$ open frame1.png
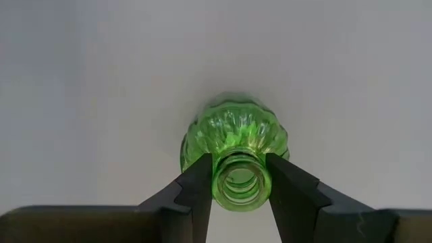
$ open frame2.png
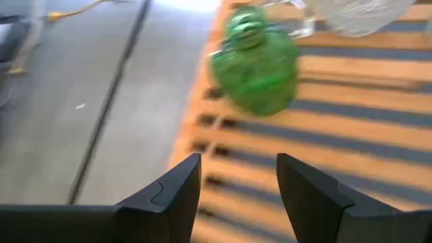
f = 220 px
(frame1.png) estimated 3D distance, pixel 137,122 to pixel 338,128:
0.153 m
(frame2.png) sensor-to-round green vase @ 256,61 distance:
0.146 m
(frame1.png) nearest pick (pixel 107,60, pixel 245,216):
pixel 107,60
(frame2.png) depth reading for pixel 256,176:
0.176 m
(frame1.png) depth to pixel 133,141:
0.169 m
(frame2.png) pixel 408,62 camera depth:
0.168 m
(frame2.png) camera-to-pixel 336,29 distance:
0.183 m
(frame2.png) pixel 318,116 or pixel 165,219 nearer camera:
pixel 165,219
